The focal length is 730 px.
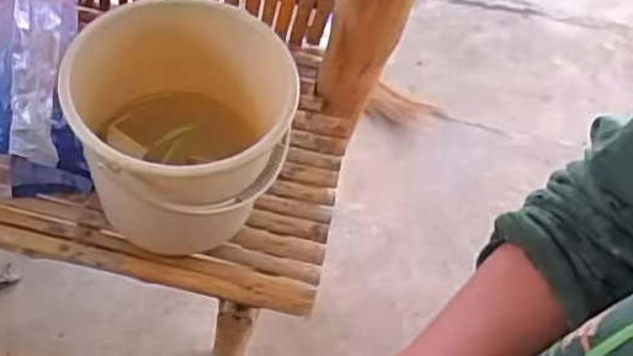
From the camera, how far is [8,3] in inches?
44.91

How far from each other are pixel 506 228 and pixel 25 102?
2.560 ft

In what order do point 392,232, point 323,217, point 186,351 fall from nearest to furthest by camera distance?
point 323,217
point 186,351
point 392,232

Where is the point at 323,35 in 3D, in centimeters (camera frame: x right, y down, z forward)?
(0.7, -26.8, 139.5)

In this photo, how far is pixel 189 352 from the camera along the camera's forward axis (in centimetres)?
150.3

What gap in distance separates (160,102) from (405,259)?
2.593 feet

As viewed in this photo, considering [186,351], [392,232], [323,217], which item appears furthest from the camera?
[392,232]

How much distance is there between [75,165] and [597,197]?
812 millimetres

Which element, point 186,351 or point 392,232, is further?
point 392,232

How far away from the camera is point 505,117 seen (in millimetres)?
2047

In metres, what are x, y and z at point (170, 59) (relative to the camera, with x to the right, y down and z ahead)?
(-0.219, -0.177, 1.067)

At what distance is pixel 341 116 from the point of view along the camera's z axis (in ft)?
4.519

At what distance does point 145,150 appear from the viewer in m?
1.088

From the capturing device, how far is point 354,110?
137.1 centimetres

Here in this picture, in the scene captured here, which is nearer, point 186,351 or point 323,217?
point 323,217

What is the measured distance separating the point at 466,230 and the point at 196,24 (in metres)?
0.952

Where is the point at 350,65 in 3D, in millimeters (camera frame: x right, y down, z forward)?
(52, -193, 1286)

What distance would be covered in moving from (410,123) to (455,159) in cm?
14.2

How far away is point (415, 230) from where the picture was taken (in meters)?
1.745

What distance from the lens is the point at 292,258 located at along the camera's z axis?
1.155 meters

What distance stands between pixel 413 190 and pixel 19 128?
105.3 cm

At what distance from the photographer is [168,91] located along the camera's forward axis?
43.98 inches

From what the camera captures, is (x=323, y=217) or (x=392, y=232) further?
(x=392, y=232)
